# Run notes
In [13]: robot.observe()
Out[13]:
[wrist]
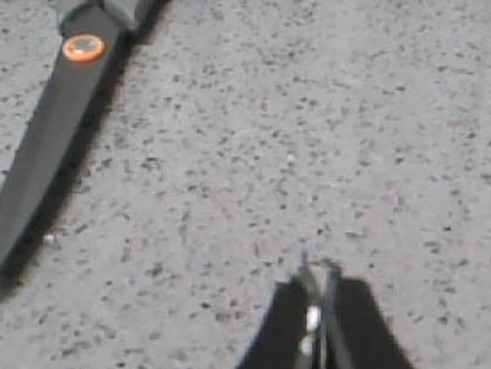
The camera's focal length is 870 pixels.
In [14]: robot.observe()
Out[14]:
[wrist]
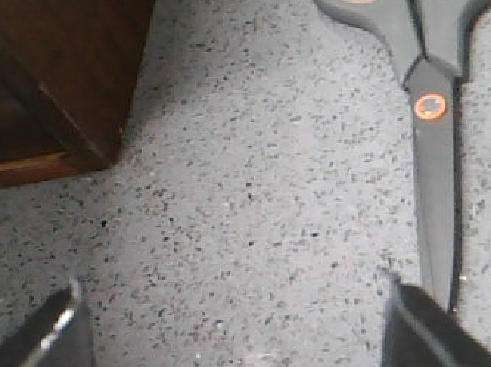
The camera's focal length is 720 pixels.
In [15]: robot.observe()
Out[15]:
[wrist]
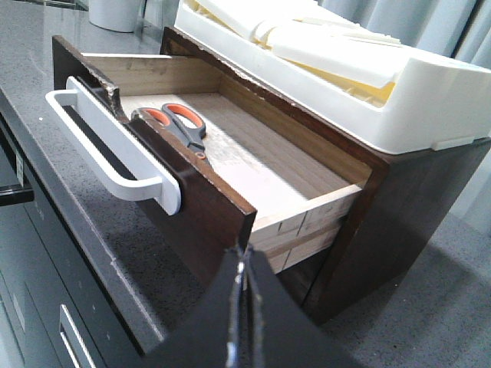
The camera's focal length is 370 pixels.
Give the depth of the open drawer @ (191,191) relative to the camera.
About 24.8 centimetres.
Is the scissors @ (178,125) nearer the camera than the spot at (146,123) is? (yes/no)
No.
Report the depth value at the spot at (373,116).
About 28.8 centimetres.
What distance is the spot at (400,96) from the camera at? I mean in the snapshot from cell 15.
About 26.9 centimetres.
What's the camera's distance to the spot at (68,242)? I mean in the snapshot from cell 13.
About 16.8 centimetres.
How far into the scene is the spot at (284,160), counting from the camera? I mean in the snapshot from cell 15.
About 41.7 centimetres.
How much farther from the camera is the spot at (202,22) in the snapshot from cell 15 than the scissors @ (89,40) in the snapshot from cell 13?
22.4 centimetres.
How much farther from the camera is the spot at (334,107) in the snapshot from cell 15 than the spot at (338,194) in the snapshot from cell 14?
9.5 centimetres.
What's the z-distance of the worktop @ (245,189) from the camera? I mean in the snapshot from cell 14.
About 23.8 centimetres.
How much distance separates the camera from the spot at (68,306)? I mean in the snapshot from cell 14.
About 10.7 centimetres.
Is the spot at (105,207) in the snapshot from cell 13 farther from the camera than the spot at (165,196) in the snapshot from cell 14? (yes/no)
No.
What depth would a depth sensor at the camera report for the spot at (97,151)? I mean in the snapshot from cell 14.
About 25.1 centimetres.
